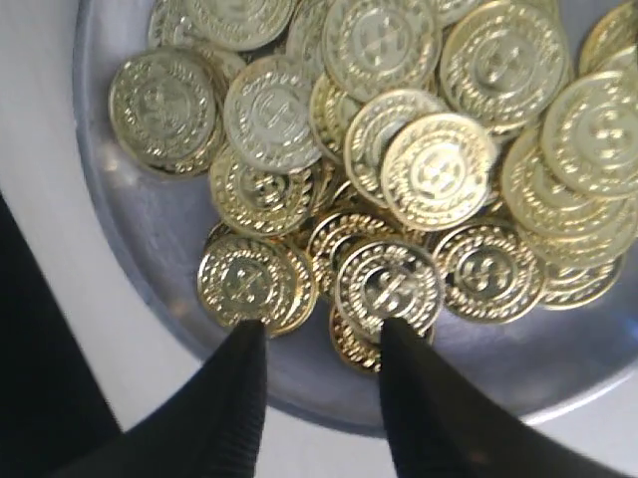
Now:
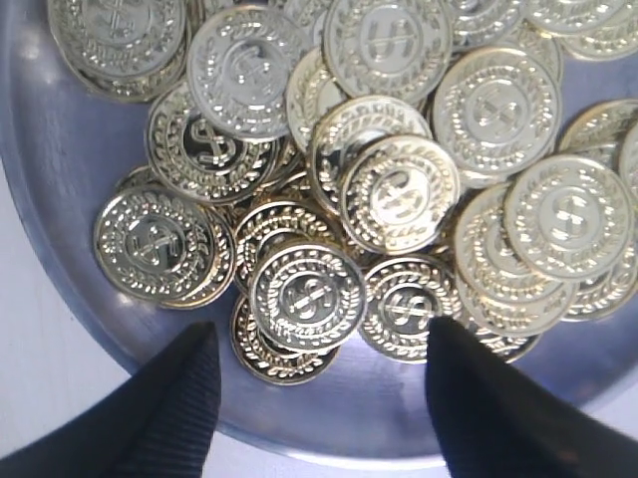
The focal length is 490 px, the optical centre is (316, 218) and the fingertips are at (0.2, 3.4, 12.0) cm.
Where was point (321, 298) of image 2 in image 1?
[399, 287]
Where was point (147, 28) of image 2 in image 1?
[187, 112]
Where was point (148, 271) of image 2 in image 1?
[247, 308]
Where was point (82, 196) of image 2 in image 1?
[180, 263]
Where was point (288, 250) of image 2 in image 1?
[355, 253]
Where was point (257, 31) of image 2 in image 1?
[271, 80]
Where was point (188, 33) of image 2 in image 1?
[219, 103]
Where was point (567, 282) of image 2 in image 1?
[630, 196]
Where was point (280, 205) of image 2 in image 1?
[336, 217]
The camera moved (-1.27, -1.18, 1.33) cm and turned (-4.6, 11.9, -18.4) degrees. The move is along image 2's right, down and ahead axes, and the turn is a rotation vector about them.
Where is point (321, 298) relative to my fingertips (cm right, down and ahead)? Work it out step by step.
In image 1: (399, 287)
Lens distortion: small
With the camera's turn undone = (399, 287) rotated by (4.6, -11.9, 18.4) degrees = (279, 253)
Shift in y = 253 − 298 = -45 px
Pixels from centre = 253 − 218 = 35 px
Depth = (focal length × move down − pixels from centre × move ahead) ÷ shift = (490 × (-1.18) − 35 × 1.33) ÷ (-45) = (-578.2 − 46.55) ÷ (-45) = -624.75 ÷ (-45) = 13.9 cm
Right of the camera = (x − centre x) × depth ÷ focal length = (321 − 316) × 13.9 ÷ 490 = 0.1 cm
Down from the camera = (y − centre y) × depth ÷ focal length = (298 − 218) × 13.9 ÷ 490 = 2.3 cm
Offset = (right, down, depth) − fingertips = (0.1, 2.3, 13.9) − (0.2, 3.4, 12.0) = (-0.1, -1.1, 1.9) cm
Between the fingers? no
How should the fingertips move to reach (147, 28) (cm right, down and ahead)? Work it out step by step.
In image 1: (187, 112)
Lens distortion: small
With the camera's turn undone = (187, 112) rotated by (4.6, -11.9, 18.4) degrees = (120, 5)
Shift in x = 120 − 147 = -27 px
Pixels from centre = 120 − 316 = -196 px
Depth = (focal length × move right − pixels from centre × move ahead) ÷ shift = (490 × (-1.27) − (-196) × 1.33) ÷ (-27) = (-622.3 − (-260.68)) ÷ (-27) = -361.62 ÷ (-27) = 13.4 cm
Right of the camera = (x − centre x) × depth ÷ focal length = (147 − 316) × 13.4 ÷ 490 = -4.6 cm
Down from the camera = (y − centre y) × depth ÷ focal length = (28 − 218) × 13.4 ÷ 490 = -5.2 cm
Offset = (right, down, depth) − fingertips = (-4.6, -5.2, 13.4) − (0.2, 3.4, 12.0) = (-4.8, -8.6, 1.4) cm
Between the fingers? no
